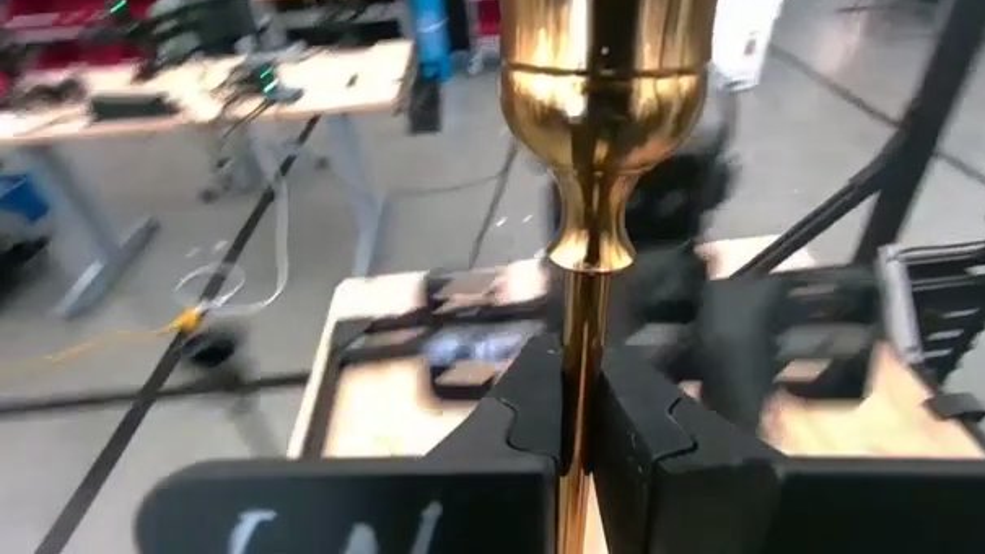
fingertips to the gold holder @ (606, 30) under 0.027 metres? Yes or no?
no
